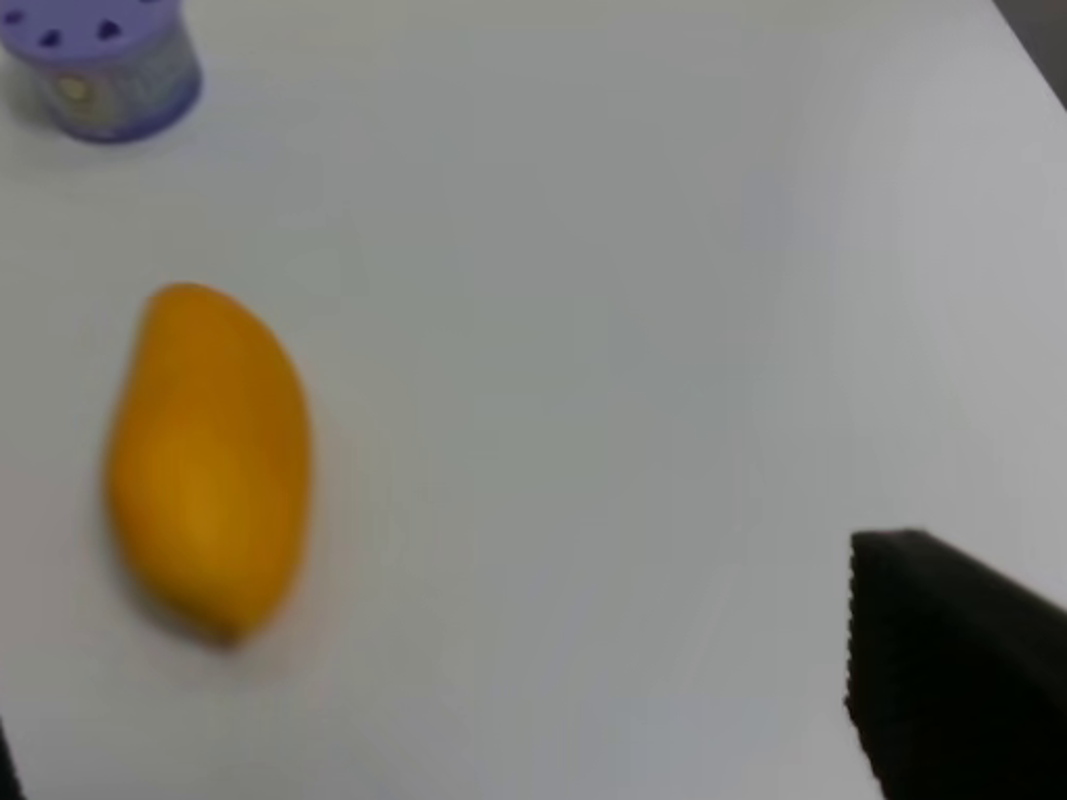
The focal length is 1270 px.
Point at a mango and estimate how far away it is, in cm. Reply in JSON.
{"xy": [207, 481], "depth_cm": 39.5}
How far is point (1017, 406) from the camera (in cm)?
45.5
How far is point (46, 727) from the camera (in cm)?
40.0
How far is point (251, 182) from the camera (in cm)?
54.6
